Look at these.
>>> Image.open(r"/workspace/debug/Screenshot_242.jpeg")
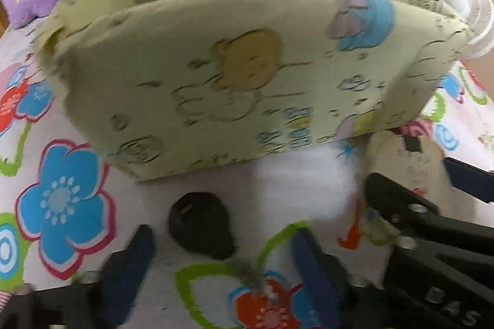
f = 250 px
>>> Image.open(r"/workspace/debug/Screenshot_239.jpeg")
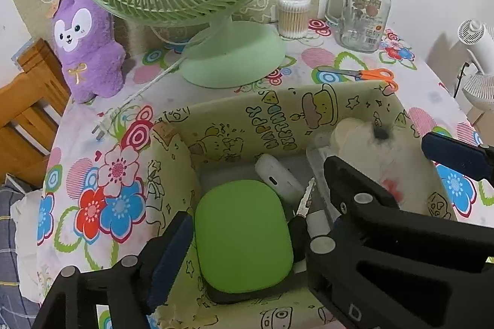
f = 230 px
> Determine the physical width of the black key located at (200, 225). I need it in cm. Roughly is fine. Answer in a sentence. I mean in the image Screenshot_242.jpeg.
Width-wise, the black key located at (200, 225) comes in at 3 centimeters.
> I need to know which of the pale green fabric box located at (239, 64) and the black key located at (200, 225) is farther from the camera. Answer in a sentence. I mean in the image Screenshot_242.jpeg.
Out of the pale green fabric box located at (239, 64) and the black key located at (200, 225), the one further from the camera is the black key.
